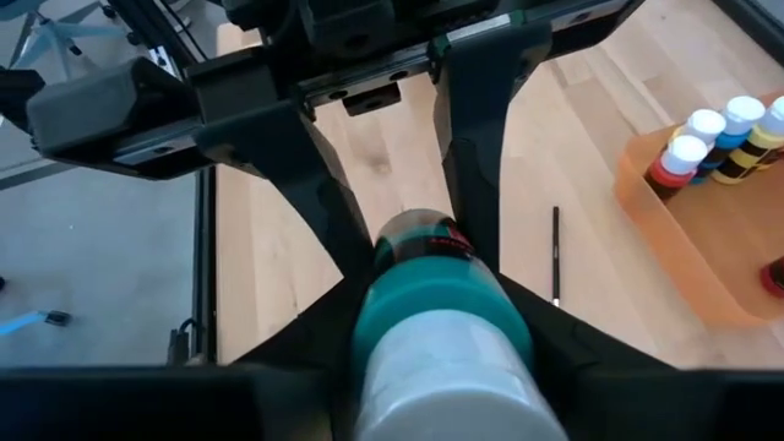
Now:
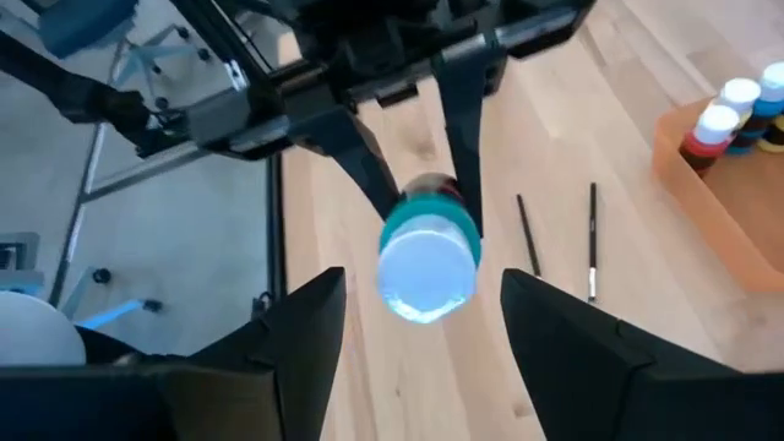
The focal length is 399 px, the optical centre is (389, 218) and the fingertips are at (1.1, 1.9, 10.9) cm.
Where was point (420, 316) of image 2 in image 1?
out of view
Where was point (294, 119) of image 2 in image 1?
[210, 118]
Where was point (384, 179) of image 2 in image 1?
[349, 217]
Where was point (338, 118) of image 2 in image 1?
[284, 123]
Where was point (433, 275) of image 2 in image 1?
out of view
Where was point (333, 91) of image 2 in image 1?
[276, 80]
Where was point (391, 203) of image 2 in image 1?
[364, 263]
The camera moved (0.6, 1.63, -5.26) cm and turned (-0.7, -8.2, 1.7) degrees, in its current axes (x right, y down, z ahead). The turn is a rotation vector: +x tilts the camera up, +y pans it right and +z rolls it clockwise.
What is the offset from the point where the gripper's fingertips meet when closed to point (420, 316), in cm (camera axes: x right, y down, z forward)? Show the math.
In image 1: out of view, so can't triangulate
Depth by eye ≈ 10.9 cm
Right of the camera = (x − centre x) × depth / focal length = (420 − 389) × 10.9 / 399 = 0.8 cm
Down from the camera = (y − centre y) × depth / focal length = (316 − 218) × 10.9 / 399 = 2.7 cm
From the fingertips = (right, down, depth) − fingertips = (0.8, 2.7, 10.9) − (1.1, 1.9, 10.9) = (-0.3, 0.8, 0.0) cm
If I closed now, would that point be between the fingertips? yes
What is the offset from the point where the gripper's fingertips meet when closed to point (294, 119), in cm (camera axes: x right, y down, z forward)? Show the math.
In image 1: (210, 118)
Lens distortion: small
With the camera's turn undone = (210, 118) rotated by (0.7, 8.2, -1.7) degrees = (272, 122)
Parallax in x = 272 − 294 = -22 px
Pixels from centre = 272 − 389 = -117 px
Depth = (focal length × move right − pixels from centre × move ahead) / parallax = (399 × 0.6 − (-117) × (-5.26)) / (-22) = (239.4 − 615.42) / (-22) = -376.02 / (-22) = 17.1 cm
Right of the camera = (x − centre x) × depth / focal length = (294 − 389) × 17.1 / 399 = -4.1 cm
Down from the camera = (y − centre y) × depth / focal length = (119 − 218) × 17.1 / 399 = -4.2 cm
From the fingertips = (right, down, depth) − fingertips = (-4.1, -4.2, 17.1) − (1.1, 1.9, 10.9) = (-5.2, -6.1, 6.2) cm
If I closed now, would that point be between the fingertips? no
